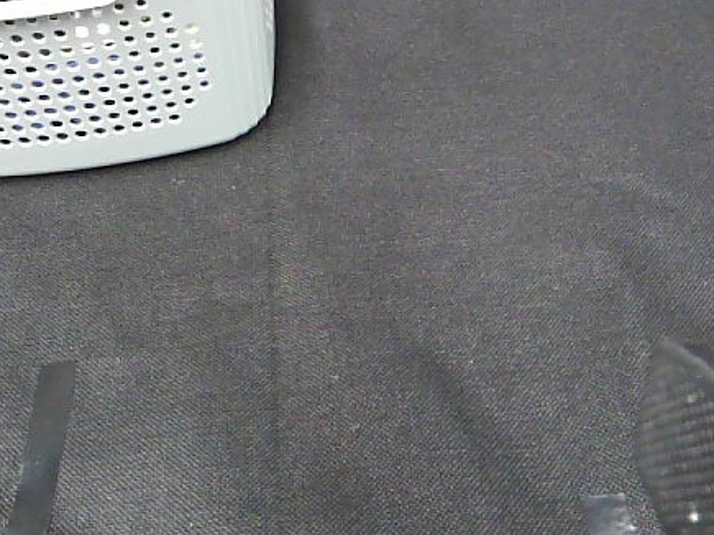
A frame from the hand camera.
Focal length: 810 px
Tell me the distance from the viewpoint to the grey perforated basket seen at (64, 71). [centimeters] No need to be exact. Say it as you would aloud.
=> Thirty-nine centimetres.
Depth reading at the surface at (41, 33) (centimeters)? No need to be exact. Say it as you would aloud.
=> Thirty-seven centimetres.
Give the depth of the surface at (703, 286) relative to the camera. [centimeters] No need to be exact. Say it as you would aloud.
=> Forty centimetres.
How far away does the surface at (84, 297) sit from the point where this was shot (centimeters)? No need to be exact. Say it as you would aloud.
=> Forty-one centimetres.
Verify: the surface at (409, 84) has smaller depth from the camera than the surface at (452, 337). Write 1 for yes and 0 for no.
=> 0
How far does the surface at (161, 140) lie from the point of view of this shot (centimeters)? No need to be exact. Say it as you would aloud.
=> Forty-four centimetres.
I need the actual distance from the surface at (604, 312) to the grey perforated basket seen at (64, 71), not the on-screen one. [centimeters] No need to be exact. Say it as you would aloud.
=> Twenty-nine centimetres.
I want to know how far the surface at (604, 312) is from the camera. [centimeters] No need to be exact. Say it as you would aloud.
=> Forty centimetres.
